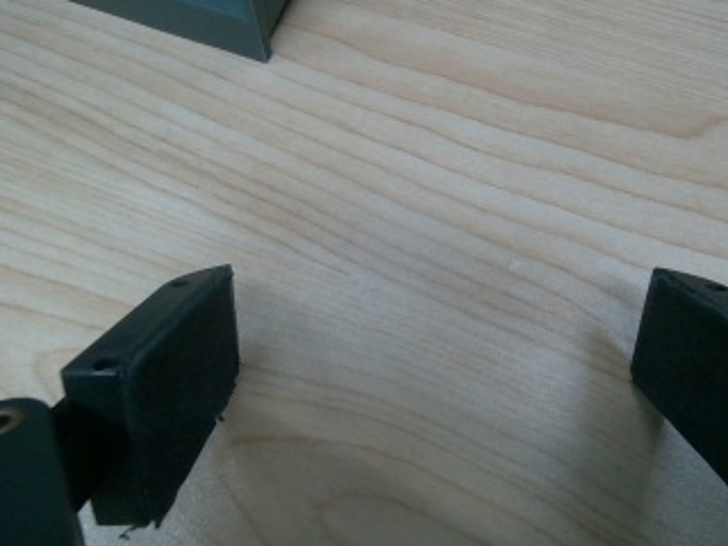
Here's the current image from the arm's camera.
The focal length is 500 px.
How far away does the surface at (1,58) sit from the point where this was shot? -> Depth: 15.1 centimetres.
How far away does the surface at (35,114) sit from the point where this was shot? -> Depth: 14.0 centimetres.
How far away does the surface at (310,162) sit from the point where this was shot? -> Depth: 12.8 centimetres.
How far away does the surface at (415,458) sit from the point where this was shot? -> Depth: 9.4 centimetres.
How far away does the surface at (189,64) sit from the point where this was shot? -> Depth: 14.6 centimetres.
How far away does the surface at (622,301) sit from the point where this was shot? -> Depth: 10.6 centimetres.
